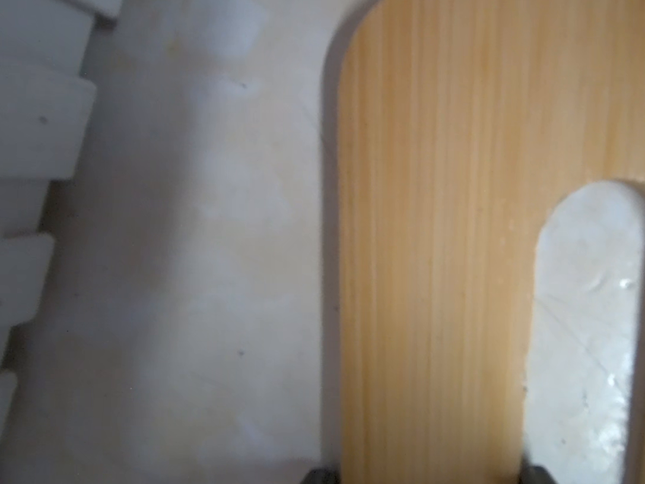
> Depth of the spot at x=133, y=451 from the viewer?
about 0.108 m
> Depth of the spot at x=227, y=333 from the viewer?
about 0.098 m
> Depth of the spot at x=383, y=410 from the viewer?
about 0.085 m
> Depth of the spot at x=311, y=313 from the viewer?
about 0.092 m
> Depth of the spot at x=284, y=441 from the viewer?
about 0.098 m
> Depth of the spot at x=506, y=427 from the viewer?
about 0.078 m
